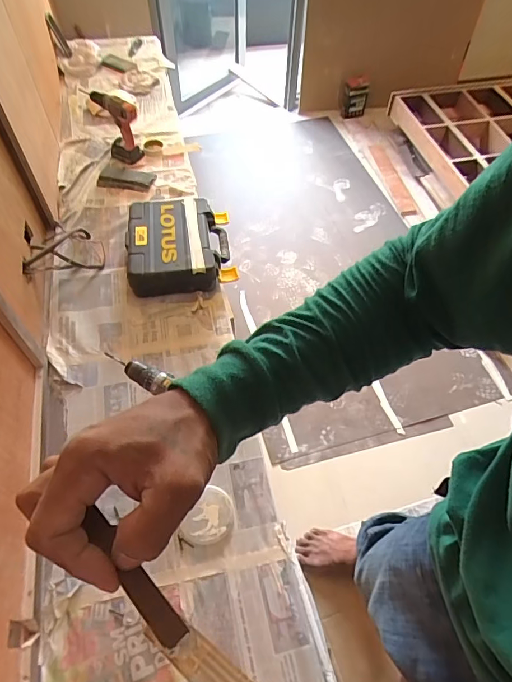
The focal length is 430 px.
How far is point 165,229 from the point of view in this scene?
1283 mm

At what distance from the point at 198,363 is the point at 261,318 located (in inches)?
44.24

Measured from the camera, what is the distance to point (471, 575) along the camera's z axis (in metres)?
0.382

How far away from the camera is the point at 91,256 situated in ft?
4.405

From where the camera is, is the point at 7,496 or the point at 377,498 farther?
the point at 377,498

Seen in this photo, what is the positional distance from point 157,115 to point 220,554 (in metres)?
1.686

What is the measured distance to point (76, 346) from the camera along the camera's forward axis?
117.6cm

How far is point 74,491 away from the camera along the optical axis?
235 millimetres

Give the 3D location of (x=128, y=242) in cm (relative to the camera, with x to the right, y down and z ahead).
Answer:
(-37.0, -28.4, 125.5)

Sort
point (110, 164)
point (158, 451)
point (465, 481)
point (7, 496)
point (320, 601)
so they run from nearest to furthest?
point (158, 451) < point (465, 481) < point (7, 496) < point (320, 601) < point (110, 164)

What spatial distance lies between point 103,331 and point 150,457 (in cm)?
102.6

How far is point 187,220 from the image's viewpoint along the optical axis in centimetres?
131.1

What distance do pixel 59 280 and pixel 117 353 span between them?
0.302 metres

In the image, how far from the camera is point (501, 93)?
2.275 meters

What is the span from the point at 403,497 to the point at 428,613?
1.440m

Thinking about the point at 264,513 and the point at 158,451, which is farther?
the point at 264,513

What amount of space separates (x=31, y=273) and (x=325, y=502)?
136.5 cm

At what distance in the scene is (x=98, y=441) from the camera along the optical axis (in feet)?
0.811

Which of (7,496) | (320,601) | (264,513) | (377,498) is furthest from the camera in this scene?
(377,498)

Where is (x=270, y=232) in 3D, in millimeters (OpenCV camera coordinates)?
(79, -606, 2412)

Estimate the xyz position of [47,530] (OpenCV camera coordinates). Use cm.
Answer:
(-10.9, 9.9, 22.7)

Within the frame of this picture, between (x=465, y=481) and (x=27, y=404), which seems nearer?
(x=465, y=481)

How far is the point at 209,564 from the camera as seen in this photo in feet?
2.902
